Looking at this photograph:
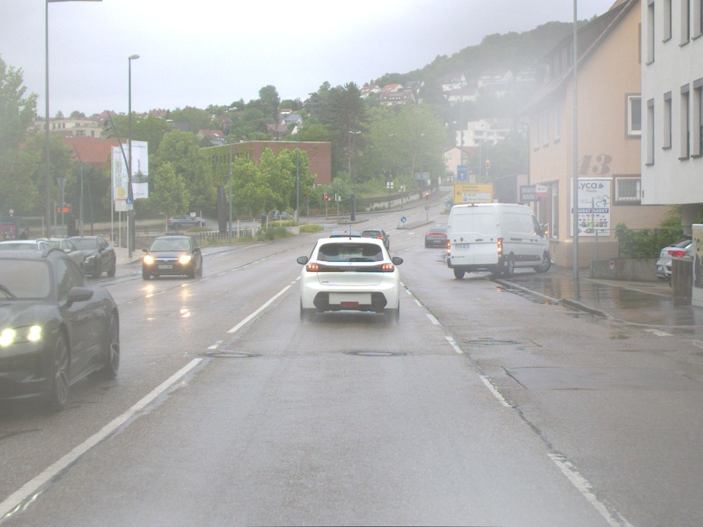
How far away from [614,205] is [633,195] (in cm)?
83

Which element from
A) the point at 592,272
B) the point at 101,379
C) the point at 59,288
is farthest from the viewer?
the point at 592,272

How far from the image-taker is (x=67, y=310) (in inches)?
506

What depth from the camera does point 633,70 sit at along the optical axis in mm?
57051

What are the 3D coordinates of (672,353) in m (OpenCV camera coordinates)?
(4.00, 1.11, 18.71)

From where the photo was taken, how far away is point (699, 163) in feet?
121

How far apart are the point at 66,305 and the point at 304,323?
11.7 metres

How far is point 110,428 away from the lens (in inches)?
463

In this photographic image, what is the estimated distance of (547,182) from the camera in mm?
64715

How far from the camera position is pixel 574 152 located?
192ft

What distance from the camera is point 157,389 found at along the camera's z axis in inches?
585

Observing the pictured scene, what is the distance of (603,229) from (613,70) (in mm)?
6004

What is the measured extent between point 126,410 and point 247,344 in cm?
739

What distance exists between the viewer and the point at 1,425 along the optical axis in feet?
41.3

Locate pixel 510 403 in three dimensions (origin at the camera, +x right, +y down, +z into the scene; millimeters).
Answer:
(1452, 1271, 13743)

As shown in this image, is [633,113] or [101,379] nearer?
[101,379]

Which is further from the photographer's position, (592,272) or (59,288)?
(592,272)

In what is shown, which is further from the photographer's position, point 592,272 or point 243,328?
point 592,272

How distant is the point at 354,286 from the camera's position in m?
24.6

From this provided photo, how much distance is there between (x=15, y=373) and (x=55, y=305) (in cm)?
69

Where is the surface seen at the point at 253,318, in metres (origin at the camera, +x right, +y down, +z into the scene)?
(-1.67, 0.93, 25.70)

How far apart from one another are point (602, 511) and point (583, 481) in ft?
3.43

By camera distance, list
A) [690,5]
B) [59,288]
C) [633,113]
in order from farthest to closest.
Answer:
[633,113]
[690,5]
[59,288]
